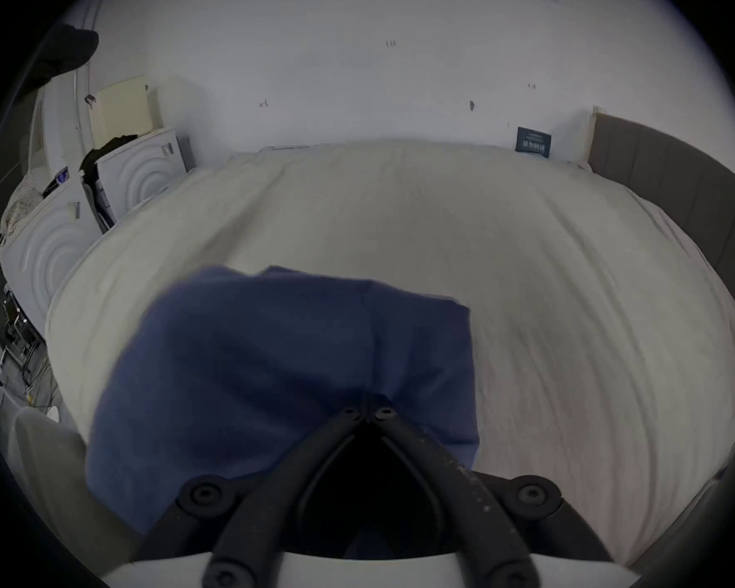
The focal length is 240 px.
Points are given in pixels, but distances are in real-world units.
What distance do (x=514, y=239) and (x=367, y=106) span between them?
1001 millimetres

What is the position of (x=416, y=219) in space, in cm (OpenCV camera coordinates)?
(5.3, -8.2, 24.9)

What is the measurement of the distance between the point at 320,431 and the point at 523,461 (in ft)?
0.319

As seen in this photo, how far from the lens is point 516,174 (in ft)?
1.287

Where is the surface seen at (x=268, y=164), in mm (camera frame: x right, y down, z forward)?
(-290, -376, 584)

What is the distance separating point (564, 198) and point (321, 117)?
104.9 centimetres

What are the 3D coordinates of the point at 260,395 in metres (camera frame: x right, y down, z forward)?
(-0.056, 0.053, 0.108)

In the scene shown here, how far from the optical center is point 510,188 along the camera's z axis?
32.6 cm

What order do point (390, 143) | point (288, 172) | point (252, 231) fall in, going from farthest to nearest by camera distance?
point (390, 143) > point (288, 172) > point (252, 231)

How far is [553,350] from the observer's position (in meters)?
0.120

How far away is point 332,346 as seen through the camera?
0.121 m

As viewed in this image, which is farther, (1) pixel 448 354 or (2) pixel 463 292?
(2) pixel 463 292

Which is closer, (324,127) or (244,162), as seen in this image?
(244,162)

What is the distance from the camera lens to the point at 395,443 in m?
0.069

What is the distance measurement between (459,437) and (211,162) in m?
1.689

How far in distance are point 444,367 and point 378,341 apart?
0.125 ft

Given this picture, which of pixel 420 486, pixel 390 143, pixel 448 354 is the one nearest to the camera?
pixel 420 486

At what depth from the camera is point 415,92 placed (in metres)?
0.751

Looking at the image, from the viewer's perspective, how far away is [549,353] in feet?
0.389

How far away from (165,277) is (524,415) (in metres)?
0.348

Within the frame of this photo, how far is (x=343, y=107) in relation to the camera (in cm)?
84.7

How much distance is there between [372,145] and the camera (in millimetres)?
687

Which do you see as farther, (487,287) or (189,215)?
(189,215)
